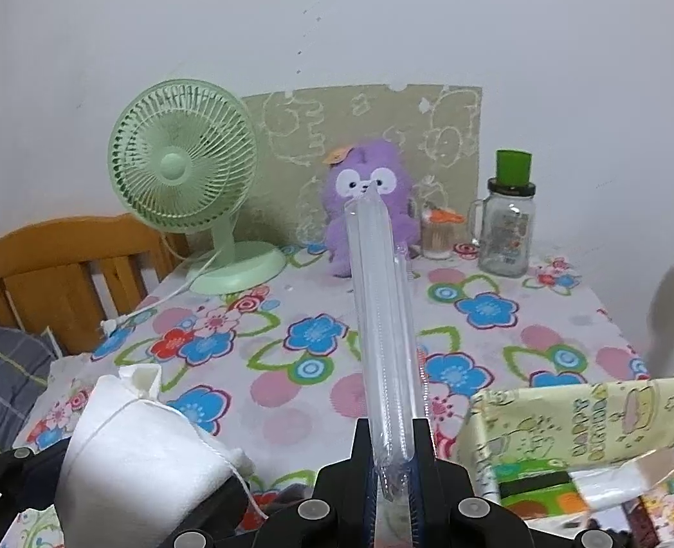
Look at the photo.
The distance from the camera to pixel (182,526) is 9.4 centimeters.
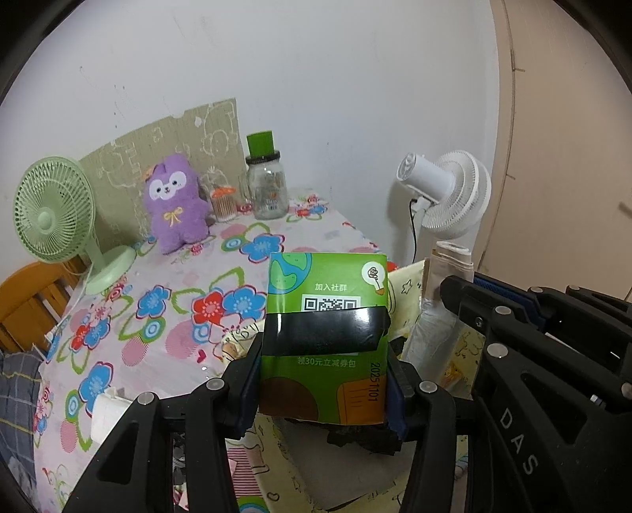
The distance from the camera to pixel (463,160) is 55.6 centimeters.
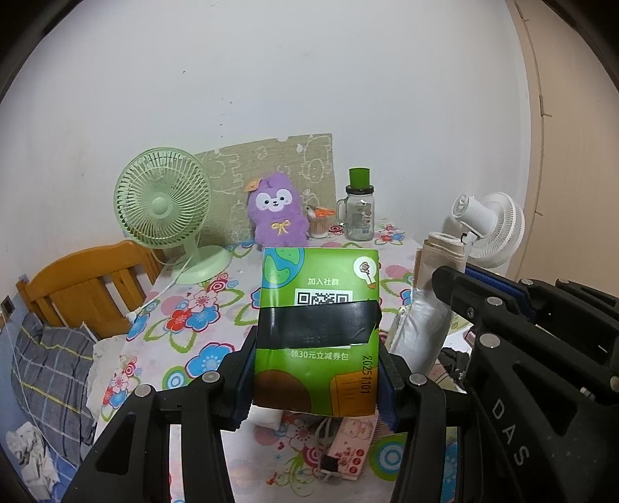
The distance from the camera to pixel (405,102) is 56.9 centimeters.
